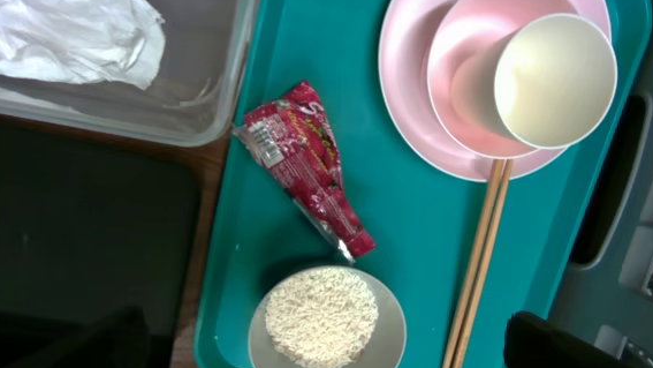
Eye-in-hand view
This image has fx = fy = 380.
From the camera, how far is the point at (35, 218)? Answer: approx. 28.7cm
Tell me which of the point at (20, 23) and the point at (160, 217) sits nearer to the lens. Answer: the point at (20, 23)
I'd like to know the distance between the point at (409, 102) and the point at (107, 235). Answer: approx. 26.0cm
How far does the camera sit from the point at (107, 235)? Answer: approx. 29.4cm
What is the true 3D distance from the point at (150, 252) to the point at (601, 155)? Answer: approx. 38.3cm
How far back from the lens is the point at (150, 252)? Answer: approx. 30.0cm
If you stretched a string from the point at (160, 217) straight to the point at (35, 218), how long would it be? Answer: approx. 9.4cm
